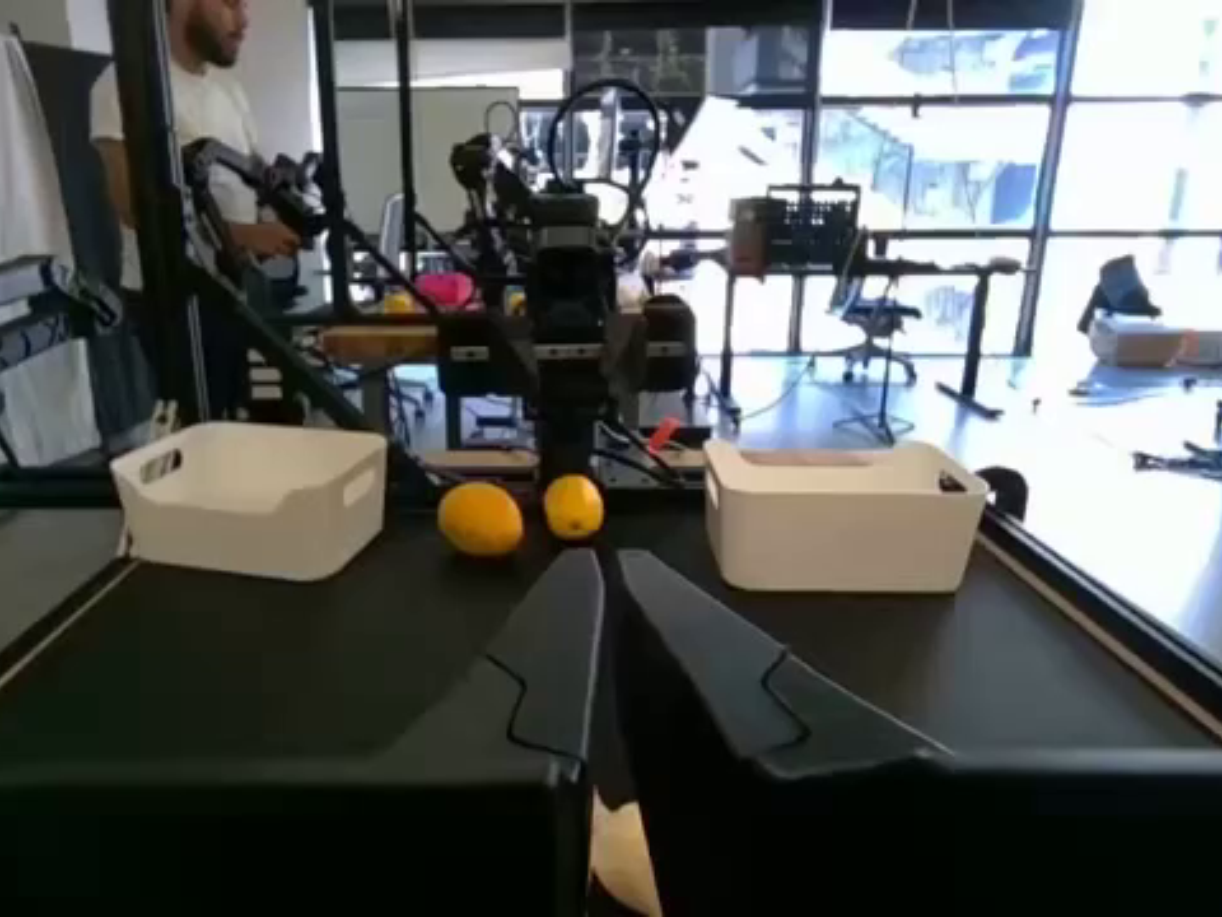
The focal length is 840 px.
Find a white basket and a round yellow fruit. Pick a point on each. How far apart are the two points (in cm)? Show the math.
White basket: at (268, 531), depth ≈ 63.3 cm
Round yellow fruit: at (482, 520), depth ≈ 66.1 cm
Difference in the image plane ≈ 16.1 cm
Depth difference = 66.1 − 63.3 = 2.8 cm
Distance = √(difference in the image plane² + depth difference²) = √(16.1² + 2.8²) = 16.3 cm
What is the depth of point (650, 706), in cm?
8.5
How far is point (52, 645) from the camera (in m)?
0.554
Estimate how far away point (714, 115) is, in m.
3.923
